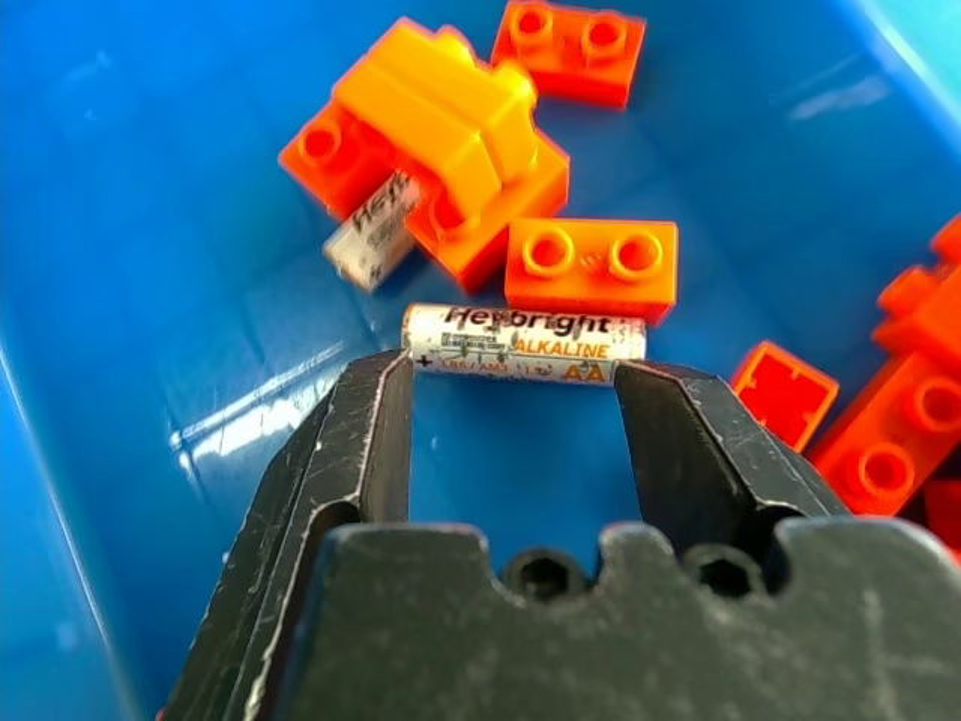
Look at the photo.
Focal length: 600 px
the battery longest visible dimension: 5 cm
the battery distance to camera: 12 cm
